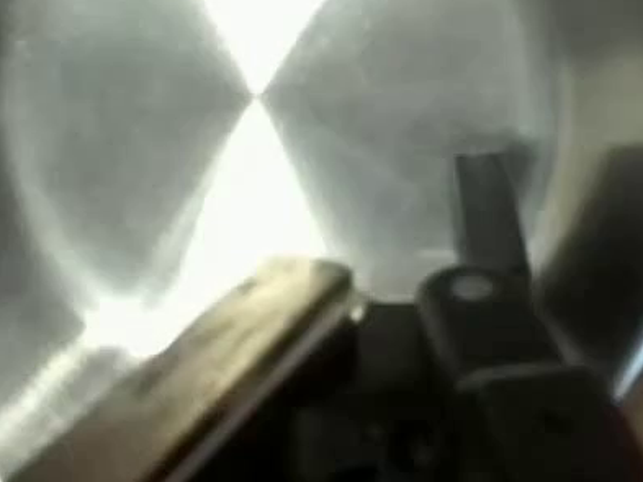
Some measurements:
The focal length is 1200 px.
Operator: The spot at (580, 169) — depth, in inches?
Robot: That's 6.9 inches.
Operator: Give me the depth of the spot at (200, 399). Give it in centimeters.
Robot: I'd estimate 10.9 centimeters.
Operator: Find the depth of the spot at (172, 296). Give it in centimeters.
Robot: That's 20.9 centimeters.
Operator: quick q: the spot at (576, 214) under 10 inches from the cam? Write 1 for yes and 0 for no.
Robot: 1
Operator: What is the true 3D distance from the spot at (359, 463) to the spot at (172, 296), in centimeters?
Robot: It's about 9.1 centimeters.
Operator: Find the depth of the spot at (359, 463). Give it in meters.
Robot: Roughly 0.124 meters from the viewpoint.
